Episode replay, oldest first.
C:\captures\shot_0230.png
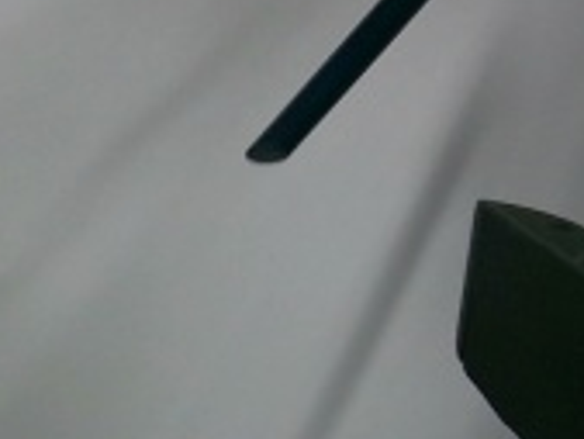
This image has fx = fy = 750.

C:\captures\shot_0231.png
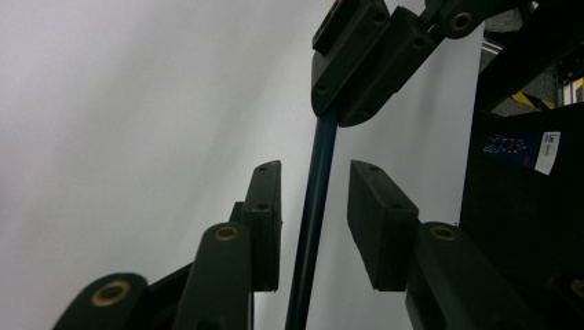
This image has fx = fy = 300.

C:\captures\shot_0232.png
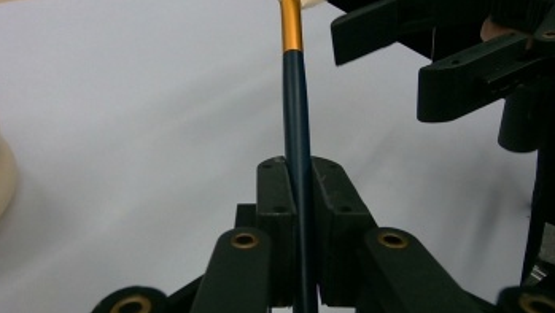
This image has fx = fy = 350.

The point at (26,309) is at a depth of 16.5 centimeters.
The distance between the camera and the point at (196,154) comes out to 26.4 centimeters.
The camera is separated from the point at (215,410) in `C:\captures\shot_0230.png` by 19.8 centimeters.
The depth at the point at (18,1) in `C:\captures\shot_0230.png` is 25.6 centimeters.
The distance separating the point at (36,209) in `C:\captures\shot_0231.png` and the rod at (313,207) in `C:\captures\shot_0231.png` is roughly 15.7 centimeters.
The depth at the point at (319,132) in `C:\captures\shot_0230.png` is 25.0 centimeters.
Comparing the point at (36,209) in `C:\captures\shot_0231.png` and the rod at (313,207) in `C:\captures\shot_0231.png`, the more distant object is the point at (36,209) in `C:\captures\shot_0231.png`.
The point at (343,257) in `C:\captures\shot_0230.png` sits 22.9 centimeters from the camera.
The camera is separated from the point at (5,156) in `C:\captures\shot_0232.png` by 18.8 centimeters.
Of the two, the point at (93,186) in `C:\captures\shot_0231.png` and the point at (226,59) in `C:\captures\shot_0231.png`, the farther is the point at (226,59) in `C:\captures\shot_0231.png`.
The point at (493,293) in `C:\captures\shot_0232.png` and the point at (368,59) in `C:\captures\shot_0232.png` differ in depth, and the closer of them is the point at (493,293) in `C:\captures\shot_0232.png`.
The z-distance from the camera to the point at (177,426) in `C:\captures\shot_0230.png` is 19.4 centimeters.
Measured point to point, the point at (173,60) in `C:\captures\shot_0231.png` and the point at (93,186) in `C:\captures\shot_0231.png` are 9.3 centimeters apart.
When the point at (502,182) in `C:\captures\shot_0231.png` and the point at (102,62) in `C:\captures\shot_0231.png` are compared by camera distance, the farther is the point at (502,182) in `C:\captures\shot_0231.png`.
